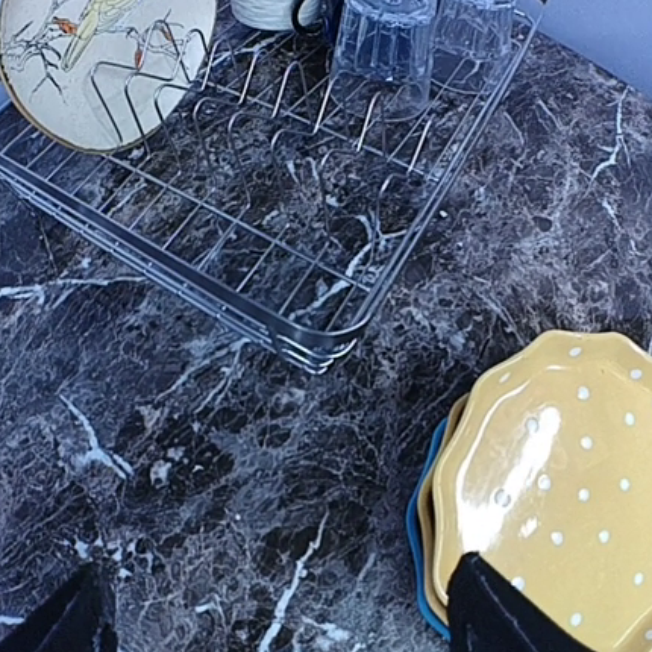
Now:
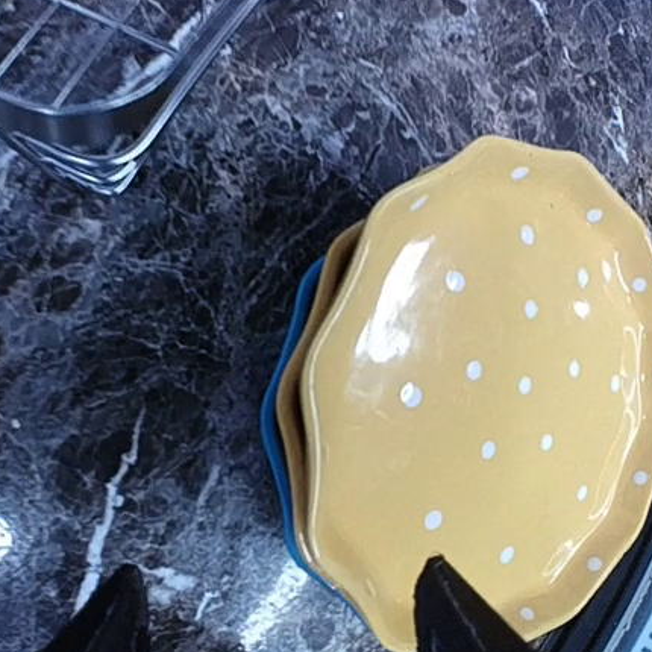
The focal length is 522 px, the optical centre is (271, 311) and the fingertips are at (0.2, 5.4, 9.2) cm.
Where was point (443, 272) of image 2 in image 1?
[522, 420]
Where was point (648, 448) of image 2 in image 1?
out of view
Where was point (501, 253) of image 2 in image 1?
[563, 406]
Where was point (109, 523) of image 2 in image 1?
[295, 588]
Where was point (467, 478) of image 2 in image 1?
[542, 557]
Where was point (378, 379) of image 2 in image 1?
[480, 488]
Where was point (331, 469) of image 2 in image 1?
[449, 544]
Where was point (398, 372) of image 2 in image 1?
[493, 483]
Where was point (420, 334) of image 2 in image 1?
[507, 459]
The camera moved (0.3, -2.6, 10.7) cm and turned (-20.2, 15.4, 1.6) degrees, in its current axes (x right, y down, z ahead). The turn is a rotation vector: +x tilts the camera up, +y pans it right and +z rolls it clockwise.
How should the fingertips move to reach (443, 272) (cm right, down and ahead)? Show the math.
Same point in image 1: (522, 420)
Lens distortion: too large to triangulate
Estimated depth ≈ 16.4 cm
Right of the camera ≈ 5.6 cm
Down from the camera ≈ -1.3 cm
From the fingertips = (right, down, depth) - fingertips = (5.6, -1.3, 16.4) - (0.2, 5.4, 9.2) = (5.4, -6.7, 7.2) cm
Is that point where the fingertips would close? no
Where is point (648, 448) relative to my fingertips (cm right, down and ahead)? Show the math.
Same point in image 1: out of view, so can't triangulate
Estimated depth ≈ 19.6 cm
Right of the camera ≈ 17.9 cm
Down from the camera ≈ 6.5 cm
From the fingertips = (right, down, depth) - fingertips = (17.9, 6.5, 19.6) - (0.2, 5.4, 9.2) = (17.7, 1.1, 10.4) cm
Is that point where the fingertips would close? no
